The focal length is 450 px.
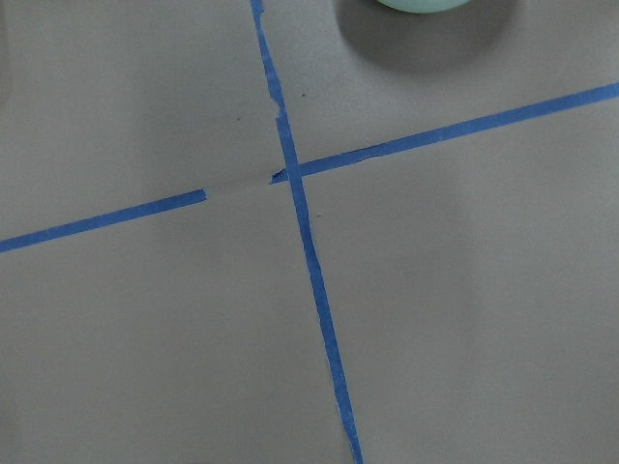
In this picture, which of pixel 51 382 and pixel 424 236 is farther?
pixel 51 382

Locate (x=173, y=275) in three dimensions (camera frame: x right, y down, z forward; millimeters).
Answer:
(-108, 35, 353)

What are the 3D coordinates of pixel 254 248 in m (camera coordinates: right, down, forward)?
(-0.043, 0.014, 0.346)

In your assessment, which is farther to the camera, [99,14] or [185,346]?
[99,14]

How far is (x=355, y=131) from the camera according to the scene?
13.48 inches

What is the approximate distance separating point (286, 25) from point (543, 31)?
0.634 feet

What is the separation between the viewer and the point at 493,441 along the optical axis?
1.038 feet

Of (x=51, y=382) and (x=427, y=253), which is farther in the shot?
(x=51, y=382)

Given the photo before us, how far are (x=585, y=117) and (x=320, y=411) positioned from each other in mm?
289

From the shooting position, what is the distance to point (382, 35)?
345 millimetres

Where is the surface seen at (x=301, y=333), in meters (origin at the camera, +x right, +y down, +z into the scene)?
(-0.007, 0.078, 0.338)

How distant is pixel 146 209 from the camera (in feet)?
1.178

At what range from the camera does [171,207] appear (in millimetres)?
357

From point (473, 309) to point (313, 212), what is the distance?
137mm

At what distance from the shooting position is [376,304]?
333mm

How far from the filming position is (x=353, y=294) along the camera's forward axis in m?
0.335

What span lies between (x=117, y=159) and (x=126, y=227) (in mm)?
57

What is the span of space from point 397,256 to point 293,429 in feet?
0.496

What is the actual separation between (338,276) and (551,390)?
169 millimetres

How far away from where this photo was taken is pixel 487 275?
32.4 centimetres

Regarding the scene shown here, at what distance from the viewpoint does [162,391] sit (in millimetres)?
348
